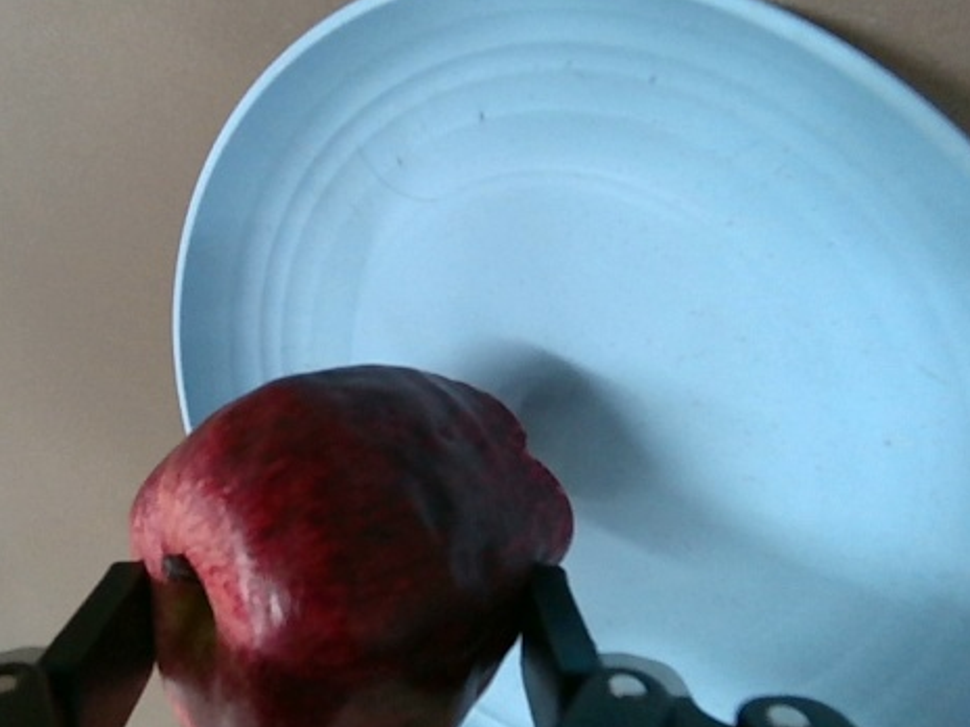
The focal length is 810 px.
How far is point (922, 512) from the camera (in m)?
0.139
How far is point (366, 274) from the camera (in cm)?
20.0
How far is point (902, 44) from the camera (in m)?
0.128
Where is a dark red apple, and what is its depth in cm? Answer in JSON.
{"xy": [341, 540], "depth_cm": 12.5}
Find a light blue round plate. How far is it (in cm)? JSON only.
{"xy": [611, 195], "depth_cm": 15.8}
